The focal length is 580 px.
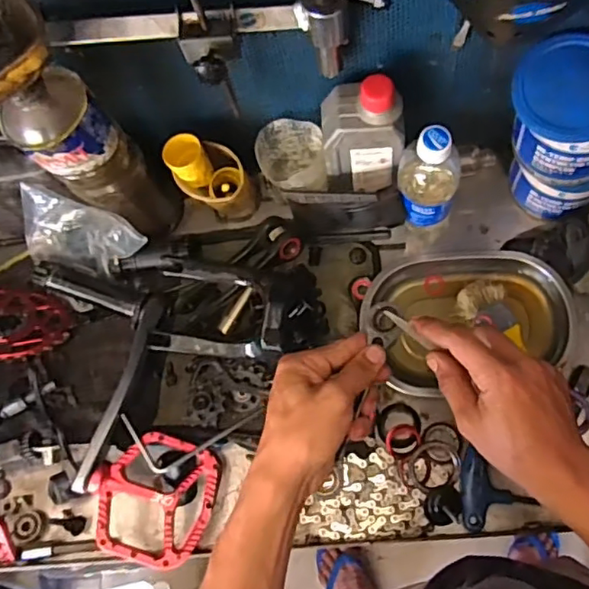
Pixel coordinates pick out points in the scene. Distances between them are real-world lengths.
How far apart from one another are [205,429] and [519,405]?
0.327 meters

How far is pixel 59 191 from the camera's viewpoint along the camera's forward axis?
23.47 inches

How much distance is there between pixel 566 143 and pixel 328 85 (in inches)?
9.29

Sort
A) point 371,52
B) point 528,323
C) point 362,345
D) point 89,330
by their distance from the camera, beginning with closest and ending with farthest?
point 362,345
point 371,52
point 528,323
point 89,330

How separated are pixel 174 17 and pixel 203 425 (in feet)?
1.223

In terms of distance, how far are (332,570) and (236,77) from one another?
1144mm

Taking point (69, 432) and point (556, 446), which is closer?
point (556, 446)

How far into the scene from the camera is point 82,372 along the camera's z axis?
0.669m

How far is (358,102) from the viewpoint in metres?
0.531

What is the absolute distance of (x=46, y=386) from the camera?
2.145 ft

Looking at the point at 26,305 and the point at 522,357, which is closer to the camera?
the point at 522,357

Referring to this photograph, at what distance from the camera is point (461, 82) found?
55.9 cm

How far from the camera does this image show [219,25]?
0.458 metres

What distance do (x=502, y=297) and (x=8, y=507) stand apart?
1.812 feet

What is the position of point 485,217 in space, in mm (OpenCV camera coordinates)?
(224, -91, 641)

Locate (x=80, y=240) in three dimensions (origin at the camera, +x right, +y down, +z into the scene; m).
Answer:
(-0.229, -0.061, 0.674)

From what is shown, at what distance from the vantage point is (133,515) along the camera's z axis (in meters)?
0.629

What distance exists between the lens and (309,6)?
0.453m

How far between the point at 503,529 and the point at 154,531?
0.344 metres

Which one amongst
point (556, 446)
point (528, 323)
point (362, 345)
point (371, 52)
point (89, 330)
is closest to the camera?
point (556, 446)

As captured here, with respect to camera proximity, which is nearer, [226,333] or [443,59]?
[443,59]

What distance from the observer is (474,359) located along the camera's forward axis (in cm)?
40.7

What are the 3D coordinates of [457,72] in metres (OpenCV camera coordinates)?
(0.162, -0.218, 0.547)
